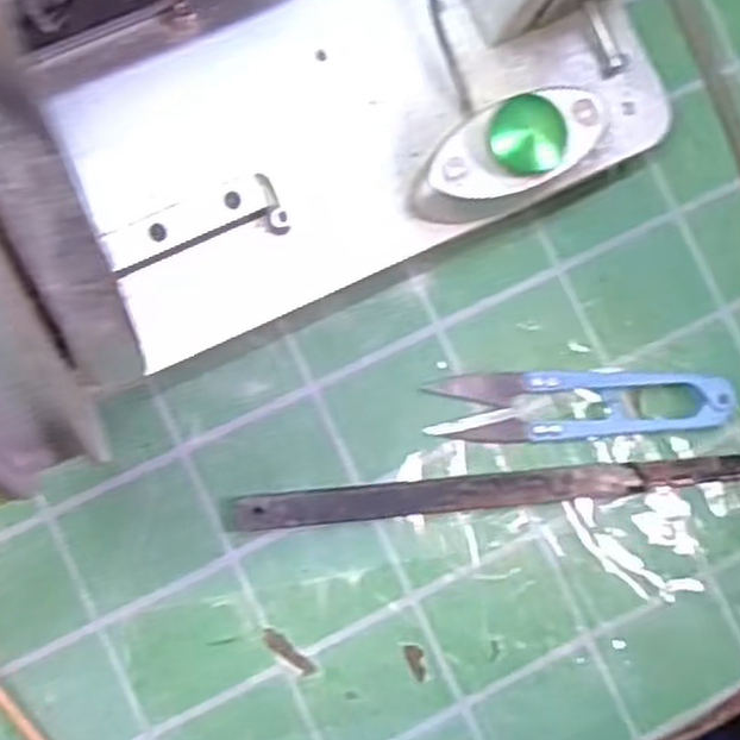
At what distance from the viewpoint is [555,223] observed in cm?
32.6

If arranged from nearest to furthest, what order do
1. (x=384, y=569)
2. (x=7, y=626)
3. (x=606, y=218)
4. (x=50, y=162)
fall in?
1. (x=50, y=162)
2. (x=7, y=626)
3. (x=384, y=569)
4. (x=606, y=218)

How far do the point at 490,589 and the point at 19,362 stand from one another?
0.736 feet

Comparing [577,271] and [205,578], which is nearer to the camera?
[205,578]

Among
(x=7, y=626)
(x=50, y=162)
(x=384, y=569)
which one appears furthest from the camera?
(x=384, y=569)

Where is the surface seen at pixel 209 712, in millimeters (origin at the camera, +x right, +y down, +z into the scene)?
(-52, 110, 281)

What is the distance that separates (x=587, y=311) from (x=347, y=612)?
132 millimetres

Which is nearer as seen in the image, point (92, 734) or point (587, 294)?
point (92, 734)

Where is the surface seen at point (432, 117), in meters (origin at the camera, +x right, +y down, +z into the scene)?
(0.019, -0.081, 0.296)

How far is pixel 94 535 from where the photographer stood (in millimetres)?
279

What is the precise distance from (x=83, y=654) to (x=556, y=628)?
156 millimetres

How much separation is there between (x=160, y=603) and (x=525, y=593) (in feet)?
0.40

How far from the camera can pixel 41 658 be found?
0.878 feet

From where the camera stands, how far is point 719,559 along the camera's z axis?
0.32 m

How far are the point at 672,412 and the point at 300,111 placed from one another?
0.16m

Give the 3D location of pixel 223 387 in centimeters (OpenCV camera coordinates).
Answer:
(-4.9, 0.6, 29.4)

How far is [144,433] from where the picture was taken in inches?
11.36

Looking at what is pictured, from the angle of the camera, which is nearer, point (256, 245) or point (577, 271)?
point (256, 245)

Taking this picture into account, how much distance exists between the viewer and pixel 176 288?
0.27 metres

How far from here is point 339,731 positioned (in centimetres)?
28.9

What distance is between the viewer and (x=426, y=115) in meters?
0.30

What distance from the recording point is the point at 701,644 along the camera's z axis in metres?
0.32
